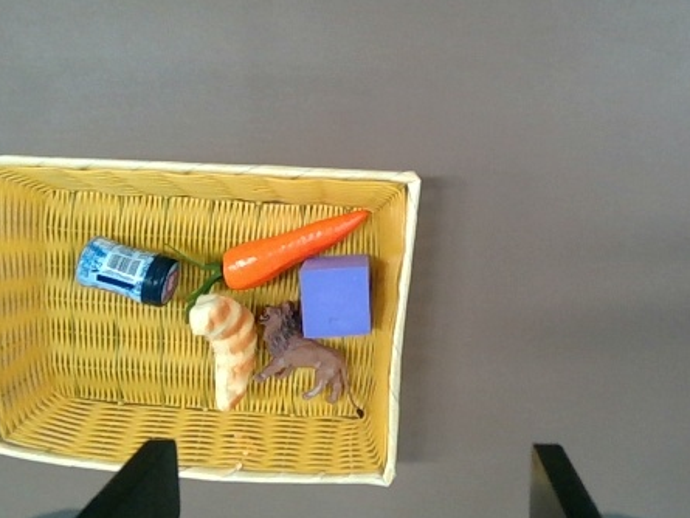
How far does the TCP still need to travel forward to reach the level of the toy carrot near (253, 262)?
38.7 centimetres
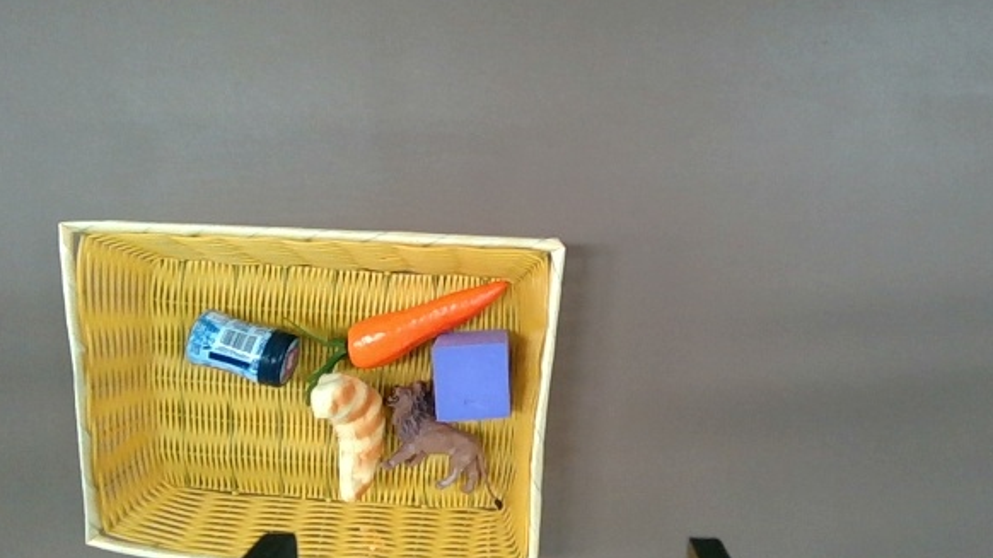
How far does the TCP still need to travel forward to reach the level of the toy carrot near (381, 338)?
38.7 centimetres
